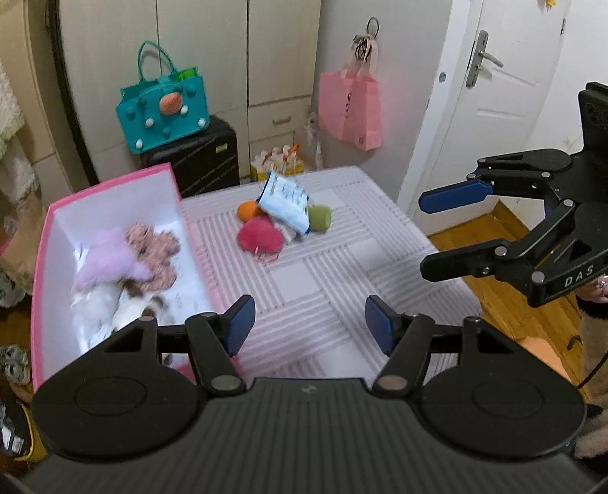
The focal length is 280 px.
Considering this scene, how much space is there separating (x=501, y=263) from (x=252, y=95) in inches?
47.37

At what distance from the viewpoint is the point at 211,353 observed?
2.93 inches

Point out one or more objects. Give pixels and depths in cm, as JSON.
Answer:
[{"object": "tissue pack", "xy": [285, 205], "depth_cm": 38.9}, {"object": "red fuzzy pouf", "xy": [260, 237], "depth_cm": 38.8}, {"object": "orange ball", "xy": [247, 211], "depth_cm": 42.2}, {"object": "lilac plush", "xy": [107, 261], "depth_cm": 28.7}, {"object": "striped tabletop", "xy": [342, 288], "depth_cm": 37.7}, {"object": "green ball", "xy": [319, 217], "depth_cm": 42.6}]

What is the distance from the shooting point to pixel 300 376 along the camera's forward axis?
28.8cm

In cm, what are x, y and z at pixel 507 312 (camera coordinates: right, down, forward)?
(98.3, 38.3, 109.3)

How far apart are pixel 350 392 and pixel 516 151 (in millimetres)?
1714

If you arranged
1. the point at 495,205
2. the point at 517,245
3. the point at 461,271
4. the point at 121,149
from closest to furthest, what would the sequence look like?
the point at 517,245
the point at 461,271
the point at 121,149
the point at 495,205

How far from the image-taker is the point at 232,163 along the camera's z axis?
102.3 centimetres

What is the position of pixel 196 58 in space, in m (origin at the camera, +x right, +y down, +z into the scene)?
(-0.411, -0.654, 0.847)

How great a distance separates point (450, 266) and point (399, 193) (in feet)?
3.076

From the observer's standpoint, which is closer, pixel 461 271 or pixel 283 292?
pixel 461 271

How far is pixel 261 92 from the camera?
3.657 feet

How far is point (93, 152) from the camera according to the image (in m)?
0.818

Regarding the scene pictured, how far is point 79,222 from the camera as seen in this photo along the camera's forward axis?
1.062ft

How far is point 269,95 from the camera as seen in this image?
1.153 m

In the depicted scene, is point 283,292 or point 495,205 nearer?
point 283,292

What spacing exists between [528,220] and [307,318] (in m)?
1.721

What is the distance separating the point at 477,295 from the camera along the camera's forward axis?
45.75 inches
